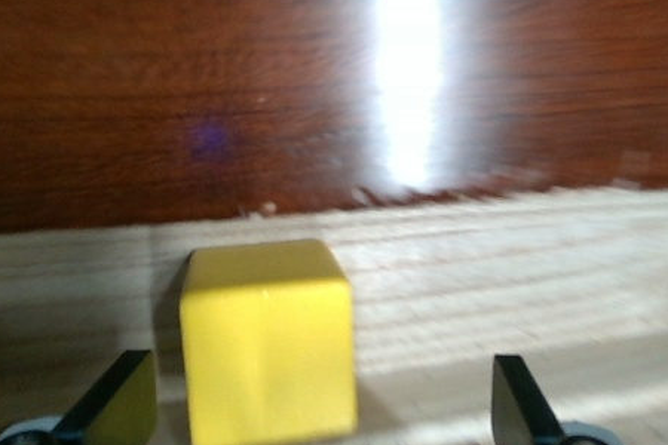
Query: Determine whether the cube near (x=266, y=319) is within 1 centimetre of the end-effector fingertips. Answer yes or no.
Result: no
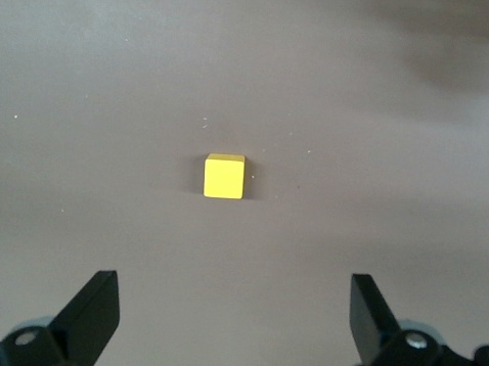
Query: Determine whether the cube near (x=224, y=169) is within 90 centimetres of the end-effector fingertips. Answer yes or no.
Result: yes
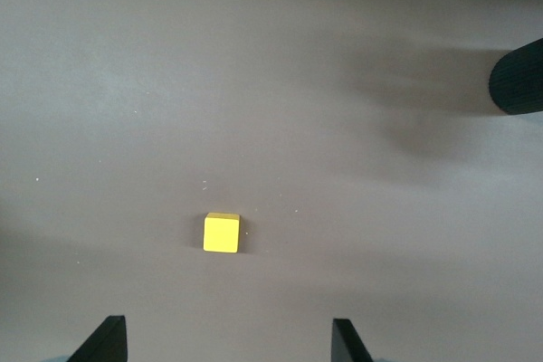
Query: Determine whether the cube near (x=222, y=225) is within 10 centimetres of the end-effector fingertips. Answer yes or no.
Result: no
